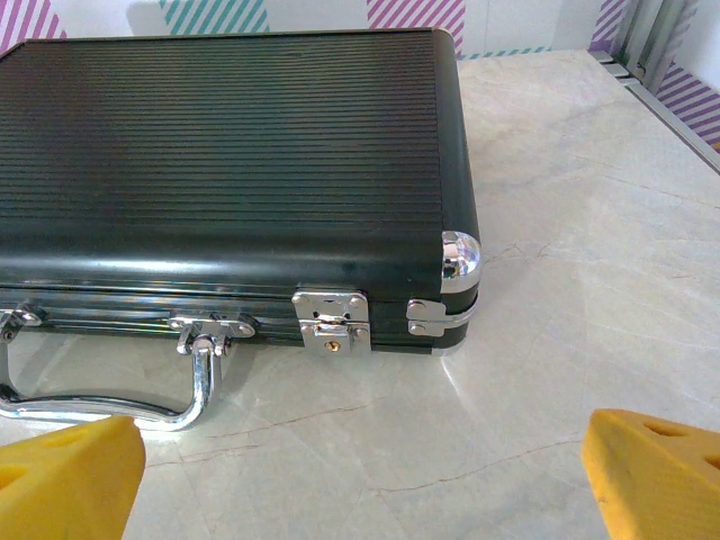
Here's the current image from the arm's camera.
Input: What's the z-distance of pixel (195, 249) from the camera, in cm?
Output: 15.8 centimetres.
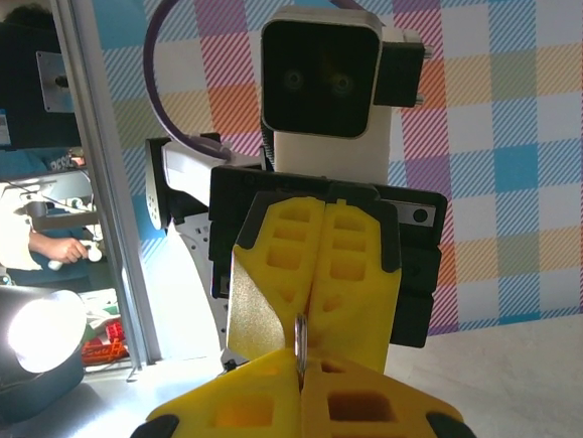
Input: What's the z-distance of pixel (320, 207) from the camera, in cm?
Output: 13.8 centimetres.
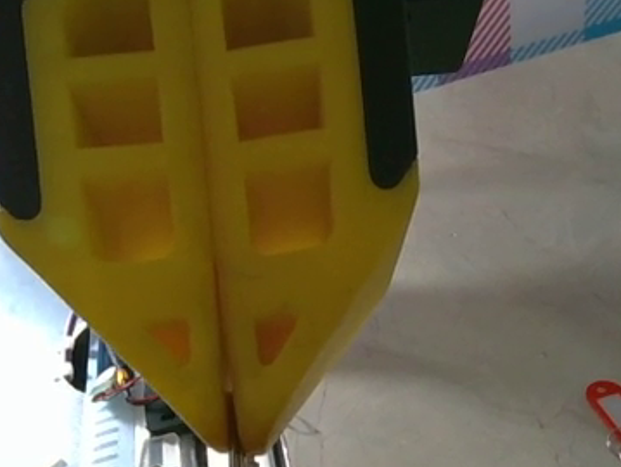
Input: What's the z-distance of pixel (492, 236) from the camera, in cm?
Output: 53.2 centimetres.
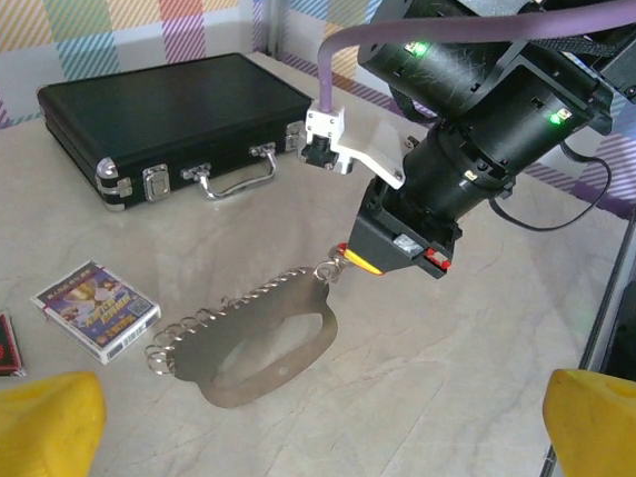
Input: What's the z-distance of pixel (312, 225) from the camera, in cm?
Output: 50.3 centimetres.
